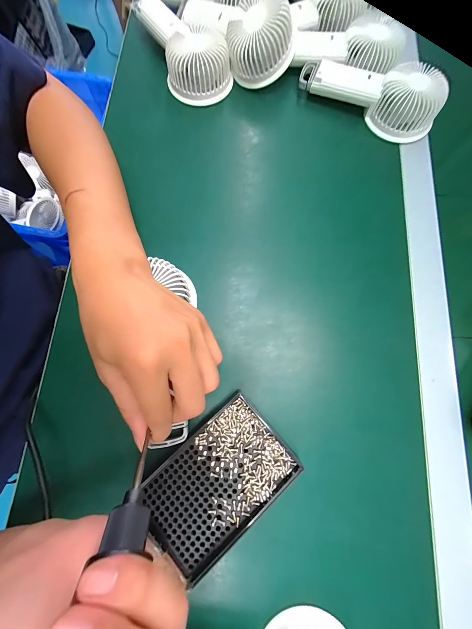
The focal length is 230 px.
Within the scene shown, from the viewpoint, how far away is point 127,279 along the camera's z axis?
17.3 centimetres

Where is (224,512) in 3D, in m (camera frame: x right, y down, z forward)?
(-0.010, 0.178, 0.208)

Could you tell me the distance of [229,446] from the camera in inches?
8.61

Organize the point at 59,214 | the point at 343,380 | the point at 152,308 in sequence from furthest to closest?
the point at 343,380
the point at 59,214
the point at 152,308

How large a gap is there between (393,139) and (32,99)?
1.343ft

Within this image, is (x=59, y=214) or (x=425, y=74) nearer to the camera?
(x=425, y=74)

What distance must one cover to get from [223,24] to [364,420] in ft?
2.575

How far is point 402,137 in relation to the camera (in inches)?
12.12

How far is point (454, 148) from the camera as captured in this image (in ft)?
2.277

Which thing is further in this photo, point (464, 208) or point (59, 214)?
point (464, 208)

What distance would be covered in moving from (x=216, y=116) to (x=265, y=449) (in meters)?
0.429

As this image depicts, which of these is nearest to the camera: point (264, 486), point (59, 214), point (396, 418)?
point (264, 486)

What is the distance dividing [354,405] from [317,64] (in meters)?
0.698

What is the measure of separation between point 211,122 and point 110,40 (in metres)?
1.546

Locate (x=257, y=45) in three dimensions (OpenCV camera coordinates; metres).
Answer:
(0.024, -0.311, 0.268)

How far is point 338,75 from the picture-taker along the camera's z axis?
0.320 meters

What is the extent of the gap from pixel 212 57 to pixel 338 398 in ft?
2.406

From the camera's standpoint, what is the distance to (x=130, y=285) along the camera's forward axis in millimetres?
169

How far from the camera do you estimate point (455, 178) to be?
0.809 meters

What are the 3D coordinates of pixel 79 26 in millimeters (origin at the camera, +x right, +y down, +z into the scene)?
(-835, -1536, 1239)

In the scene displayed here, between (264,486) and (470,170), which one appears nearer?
(264,486)

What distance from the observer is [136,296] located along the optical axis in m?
0.164

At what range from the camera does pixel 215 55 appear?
0.956ft
